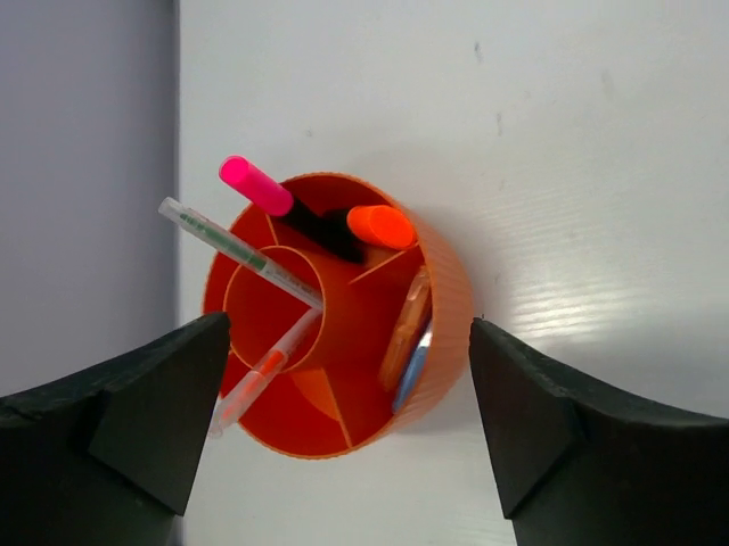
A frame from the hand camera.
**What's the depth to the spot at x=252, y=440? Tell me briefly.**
0.357 meters from the camera.

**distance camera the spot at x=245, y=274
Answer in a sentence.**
The depth is 0.230 meters.

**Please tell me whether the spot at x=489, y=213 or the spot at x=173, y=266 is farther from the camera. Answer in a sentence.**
The spot at x=173, y=266 is further away.

